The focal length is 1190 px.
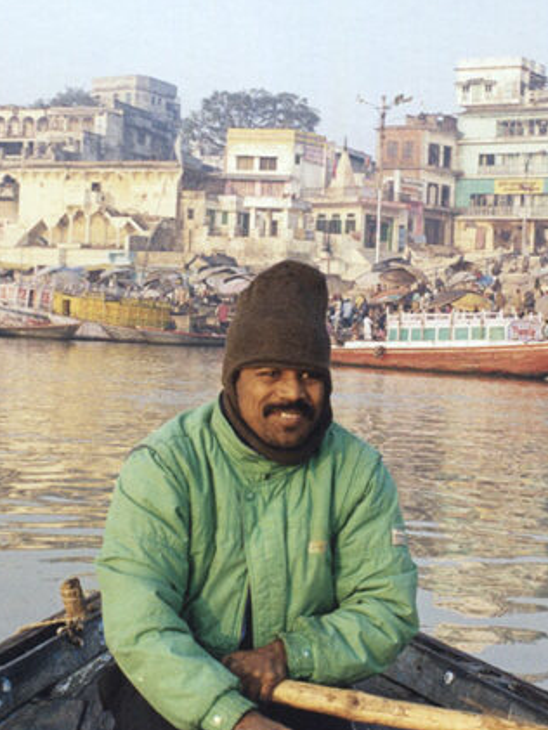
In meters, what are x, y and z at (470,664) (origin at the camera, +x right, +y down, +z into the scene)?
(0.67, 1.03, 4.02)

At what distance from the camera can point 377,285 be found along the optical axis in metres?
41.9

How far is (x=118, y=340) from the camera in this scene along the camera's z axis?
41457 mm

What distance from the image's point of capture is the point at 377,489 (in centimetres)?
298

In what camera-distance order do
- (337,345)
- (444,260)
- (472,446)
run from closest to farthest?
(472,446), (337,345), (444,260)

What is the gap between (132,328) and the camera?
41089 mm

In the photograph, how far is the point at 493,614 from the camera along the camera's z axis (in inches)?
270

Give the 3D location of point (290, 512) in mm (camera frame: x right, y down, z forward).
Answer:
(40, 358, 2869)

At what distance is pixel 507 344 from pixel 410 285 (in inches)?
426

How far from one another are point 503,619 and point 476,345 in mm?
25205

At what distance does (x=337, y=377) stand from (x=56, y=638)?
90.2 feet

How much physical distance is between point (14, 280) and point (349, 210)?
1439cm

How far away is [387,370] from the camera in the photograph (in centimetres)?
3376

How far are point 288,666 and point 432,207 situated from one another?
51663mm

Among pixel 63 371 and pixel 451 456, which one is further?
pixel 63 371

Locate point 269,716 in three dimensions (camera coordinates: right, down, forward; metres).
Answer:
(-0.01, 0.85, 2.84)

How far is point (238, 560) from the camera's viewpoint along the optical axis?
9.30 feet

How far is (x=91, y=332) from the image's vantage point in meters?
41.6

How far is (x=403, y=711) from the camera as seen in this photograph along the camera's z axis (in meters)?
2.68

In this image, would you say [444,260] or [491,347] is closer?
[491,347]

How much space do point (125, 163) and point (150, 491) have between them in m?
52.5

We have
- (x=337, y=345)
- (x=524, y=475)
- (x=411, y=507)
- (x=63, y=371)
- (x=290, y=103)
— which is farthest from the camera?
(x=290, y=103)

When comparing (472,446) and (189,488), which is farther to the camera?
(472,446)
